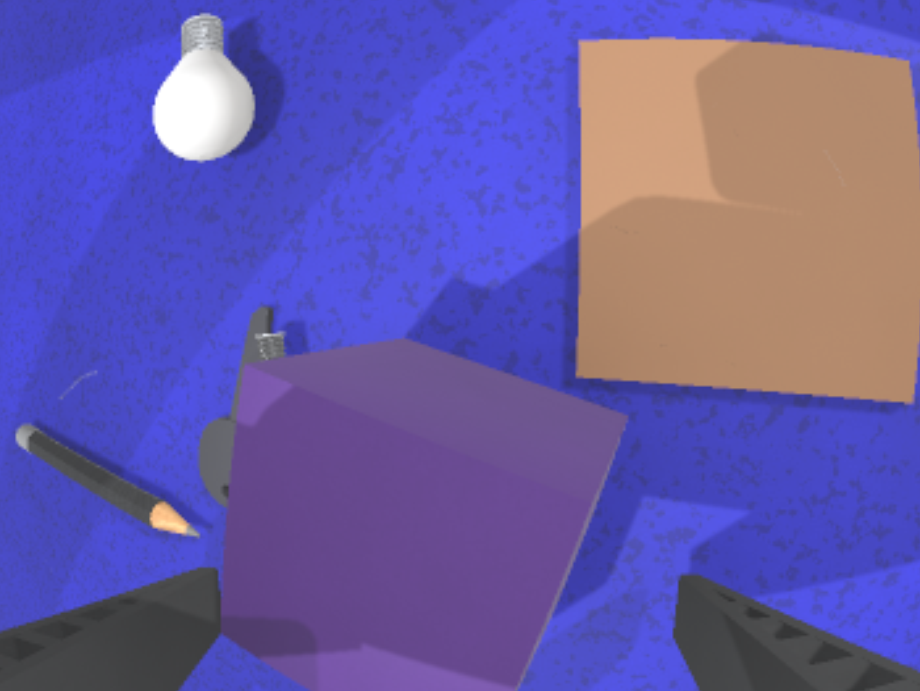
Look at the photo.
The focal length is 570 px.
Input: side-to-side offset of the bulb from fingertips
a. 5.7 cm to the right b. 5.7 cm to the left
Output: b.
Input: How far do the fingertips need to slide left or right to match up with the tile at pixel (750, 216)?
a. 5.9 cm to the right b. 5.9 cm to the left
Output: a.
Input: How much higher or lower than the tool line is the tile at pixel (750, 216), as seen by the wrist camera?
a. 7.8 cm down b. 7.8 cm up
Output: b.
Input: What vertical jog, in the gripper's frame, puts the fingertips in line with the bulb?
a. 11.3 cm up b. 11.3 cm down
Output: a.
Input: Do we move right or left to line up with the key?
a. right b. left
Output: b.
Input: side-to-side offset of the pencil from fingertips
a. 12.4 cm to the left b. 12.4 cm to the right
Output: a.
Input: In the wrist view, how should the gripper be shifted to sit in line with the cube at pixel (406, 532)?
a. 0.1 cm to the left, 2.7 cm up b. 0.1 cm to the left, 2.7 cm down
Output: a.
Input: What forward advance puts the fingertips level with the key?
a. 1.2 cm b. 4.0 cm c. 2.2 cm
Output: b.
